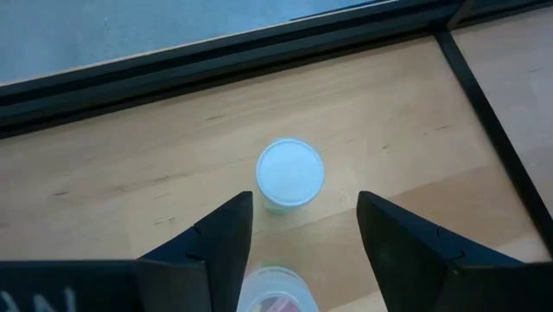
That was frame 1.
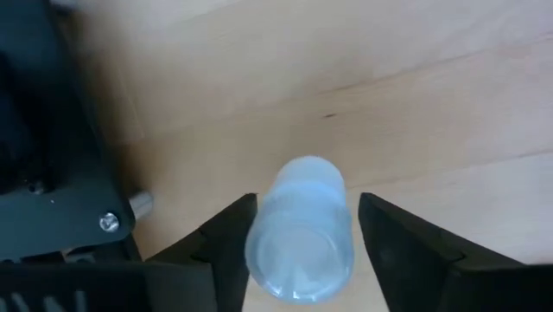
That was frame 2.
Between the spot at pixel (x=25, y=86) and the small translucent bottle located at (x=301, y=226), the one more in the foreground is the small translucent bottle located at (x=301, y=226).
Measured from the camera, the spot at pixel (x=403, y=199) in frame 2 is 13 cm away.
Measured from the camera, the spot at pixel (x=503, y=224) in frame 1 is 17 cm away.
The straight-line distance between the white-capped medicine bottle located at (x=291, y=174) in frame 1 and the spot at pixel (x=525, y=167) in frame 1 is 17 cm.
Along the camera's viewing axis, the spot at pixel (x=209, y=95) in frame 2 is 14 cm out.
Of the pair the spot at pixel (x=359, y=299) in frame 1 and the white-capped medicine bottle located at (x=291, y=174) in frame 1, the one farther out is the spot at pixel (x=359, y=299) in frame 1.
